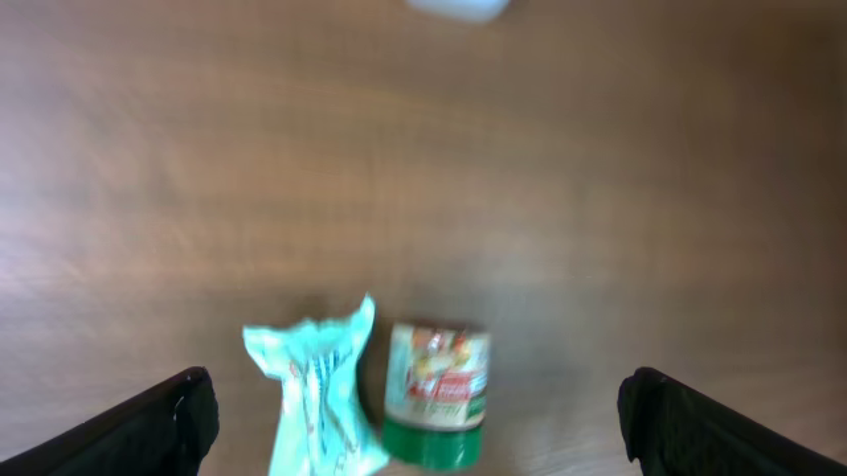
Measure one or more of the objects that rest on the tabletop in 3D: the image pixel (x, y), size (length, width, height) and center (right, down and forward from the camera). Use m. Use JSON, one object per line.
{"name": "jar with green lid", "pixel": [437, 377], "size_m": [0.085, 0.058, 0.067], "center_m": [0.002, 0.104, 0.296]}

